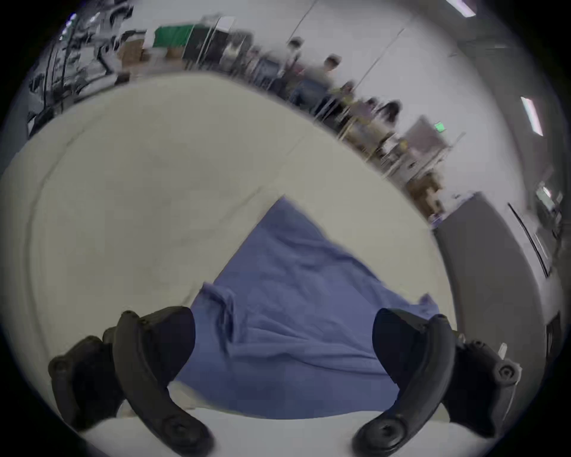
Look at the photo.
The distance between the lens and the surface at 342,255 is 36.7 cm.
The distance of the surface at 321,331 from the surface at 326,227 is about 25.5 cm.
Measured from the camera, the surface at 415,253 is 67.4 cm away.
